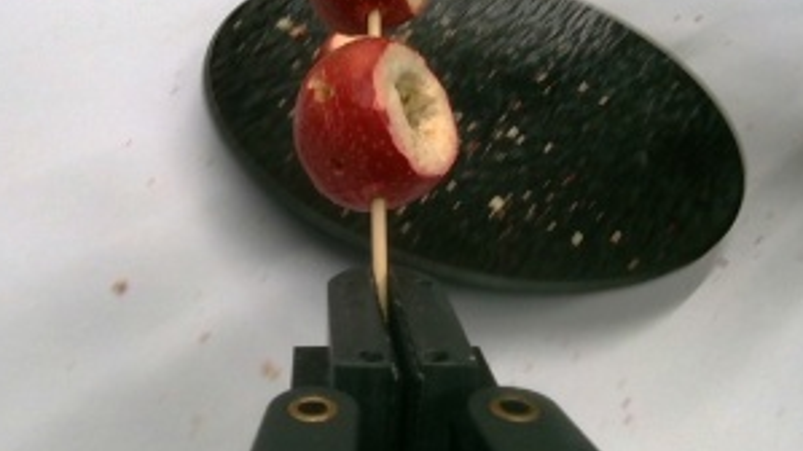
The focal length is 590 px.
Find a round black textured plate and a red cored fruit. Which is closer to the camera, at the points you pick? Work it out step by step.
Round black textured plate: at (589, 194), depth: about 21.3 cm
Red cored fruit: at (377, 132), depth: about 8.4 cm
Comparison: 8.4 < 21.3
Closer to the camera: red cored fruit
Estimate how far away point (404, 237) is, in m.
0.178
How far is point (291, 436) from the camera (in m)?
0.064
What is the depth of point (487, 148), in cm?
22.8
